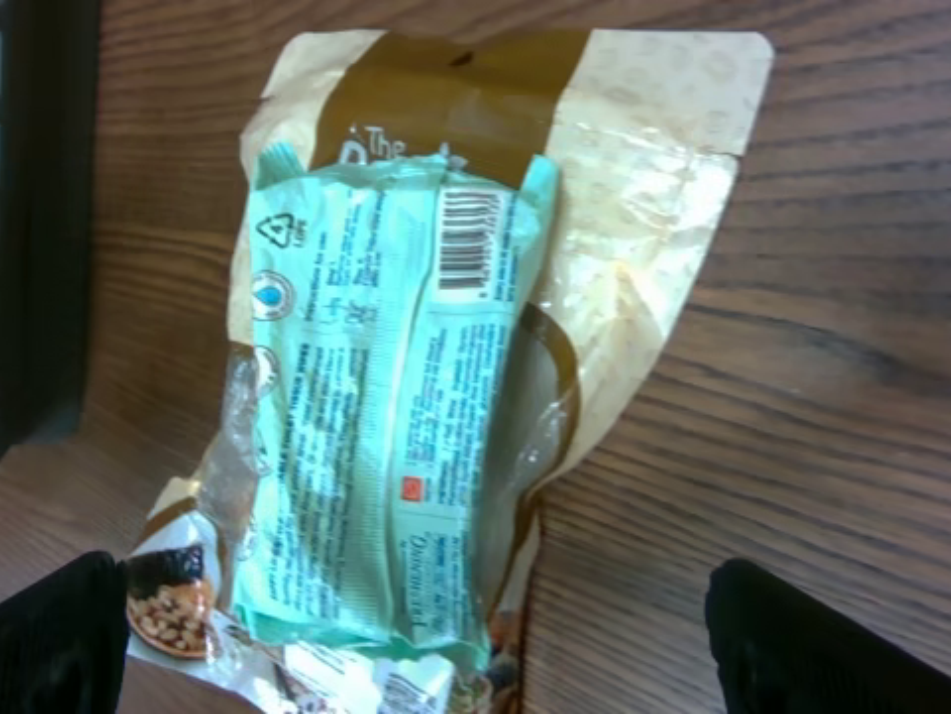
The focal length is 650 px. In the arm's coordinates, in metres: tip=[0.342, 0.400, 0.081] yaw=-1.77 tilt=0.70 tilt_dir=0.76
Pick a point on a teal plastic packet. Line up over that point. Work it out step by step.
Teal plastic packet: pixel (379, 395)
Spot straight below the gripper: (627, 478)
Gap right in the image ≈ -0.041 m
Gap up in the image ≈ 0.023 m
Image right, in the arm's axes = (cos(yaw), sin(yaw)) = (cos(-1.77), sin(-1.77)) = (-0.198, -0.980)
Image up, in the arm's axes = (-sin(yaw), cos(yaw)) = (0.980, -0.198)
Move = gap right × image right + gap up × image up = -0.041 × (-0.198, -0.980) + 0.023 × (0.980, -0.198) = (0.031, 0.036) m
Goal = tip + move = (0.342, 0.400) + (0.031, 0.036) = (0.373, 0.436) m
Distance to move = √(0.031² + 0.036²) = 0.048 m
Lined up before the move (within 0.02 m)? 0.048 ≥ 0.02, so no
